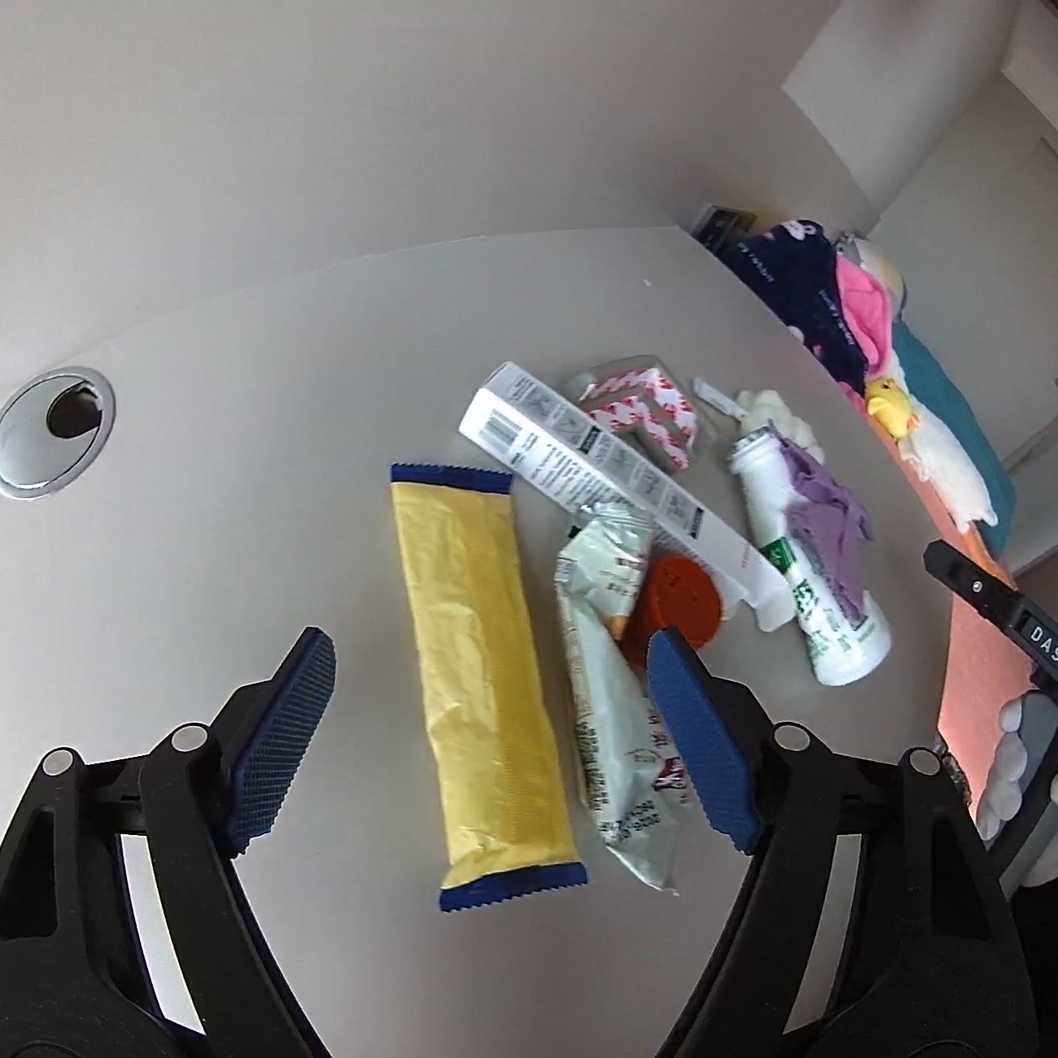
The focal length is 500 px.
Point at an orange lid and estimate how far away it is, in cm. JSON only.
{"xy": [679, 603], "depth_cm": 16.7}
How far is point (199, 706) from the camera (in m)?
0.126
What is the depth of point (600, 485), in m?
0.191
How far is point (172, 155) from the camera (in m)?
0.121
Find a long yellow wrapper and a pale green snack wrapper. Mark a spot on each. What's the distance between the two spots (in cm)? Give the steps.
Long yellow wrapper: at (480, 676), depth ≈ 14.4 cm
Pale green snack wrapper: at (614, 714), depth ≈ 14.0 cm
Offset in the image plane ≈ 4.2 cm
Depth offset = 14.4 − 14.0 = 0.4 cm
Distance = √(offset in the image plane² + depth offset²) = √(4.2² + 0.4²) = 4.2 cm
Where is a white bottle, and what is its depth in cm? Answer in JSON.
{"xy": [808, 570], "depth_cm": 20.7}
